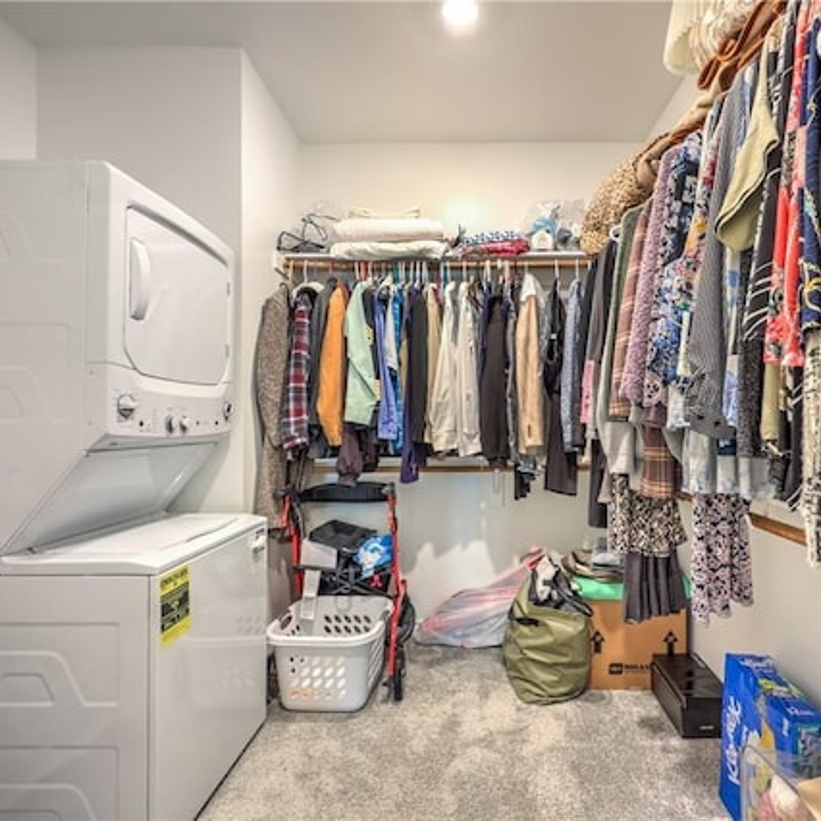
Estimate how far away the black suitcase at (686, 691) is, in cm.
190.7
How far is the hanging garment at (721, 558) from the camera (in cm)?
122.9
